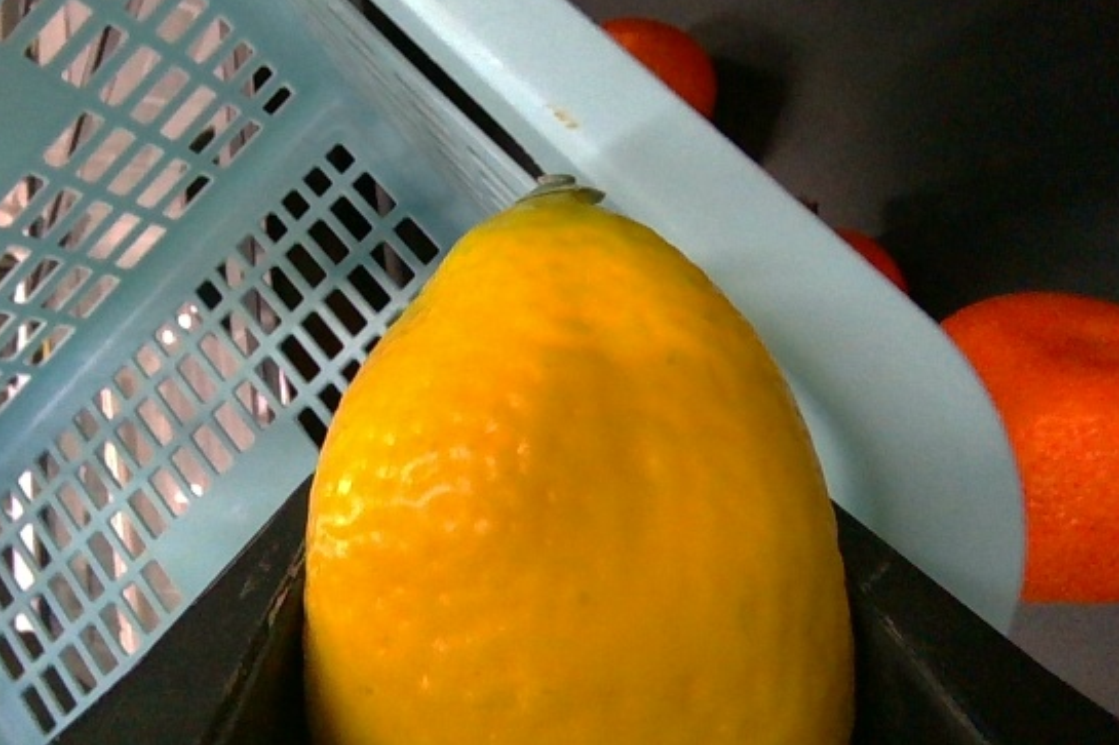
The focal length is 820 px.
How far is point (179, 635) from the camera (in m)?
0.07
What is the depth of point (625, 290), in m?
0.07
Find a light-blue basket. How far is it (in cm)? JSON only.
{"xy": [72, 220], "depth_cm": 28.6}
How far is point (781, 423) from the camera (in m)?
0.07
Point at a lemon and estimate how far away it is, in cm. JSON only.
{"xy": [575, 528], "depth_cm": 6.3}
